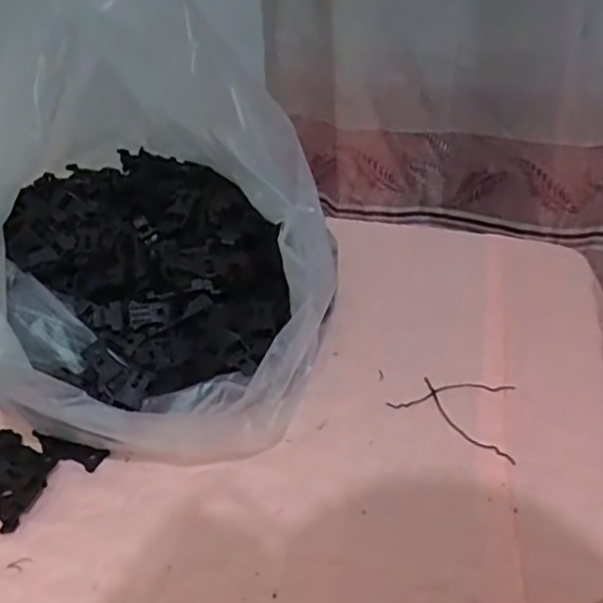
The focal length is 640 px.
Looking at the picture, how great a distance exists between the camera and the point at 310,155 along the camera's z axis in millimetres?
1175

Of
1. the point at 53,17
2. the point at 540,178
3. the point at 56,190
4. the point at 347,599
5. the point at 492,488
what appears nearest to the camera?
the point at 347,599

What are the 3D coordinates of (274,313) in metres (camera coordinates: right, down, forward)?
(-0.021, 0.009, 0.496)

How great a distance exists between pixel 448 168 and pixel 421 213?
0.353 feet

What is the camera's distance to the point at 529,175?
42.59 inches

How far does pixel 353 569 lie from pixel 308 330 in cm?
15.1

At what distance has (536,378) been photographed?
1.704 feet

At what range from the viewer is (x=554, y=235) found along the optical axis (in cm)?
112.9

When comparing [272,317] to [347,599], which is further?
[272,317]

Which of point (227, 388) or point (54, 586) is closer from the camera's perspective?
point (54, 586)

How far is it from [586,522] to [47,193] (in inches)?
18.97

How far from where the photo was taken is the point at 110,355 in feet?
1.510

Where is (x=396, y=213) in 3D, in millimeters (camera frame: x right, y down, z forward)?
(174, -161, 1201)

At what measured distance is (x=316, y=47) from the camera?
40.60 inches

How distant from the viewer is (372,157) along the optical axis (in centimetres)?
109.9

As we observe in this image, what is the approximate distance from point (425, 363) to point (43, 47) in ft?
1.230

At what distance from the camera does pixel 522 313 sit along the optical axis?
1.940 ft

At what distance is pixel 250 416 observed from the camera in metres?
0.411

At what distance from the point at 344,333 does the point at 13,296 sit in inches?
10.42

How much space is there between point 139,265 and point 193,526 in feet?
0.661

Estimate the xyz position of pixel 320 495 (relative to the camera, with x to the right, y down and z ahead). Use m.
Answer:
(0.012, 0.124, 0.408)

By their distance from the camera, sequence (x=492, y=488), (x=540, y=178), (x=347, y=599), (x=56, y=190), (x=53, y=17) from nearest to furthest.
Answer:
(x=347, y=599) < (x=492, y=488) < (x=53, y=17) < (x=56, y=190) < (x=540, y=178)

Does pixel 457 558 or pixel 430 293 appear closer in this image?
pixel 457 558
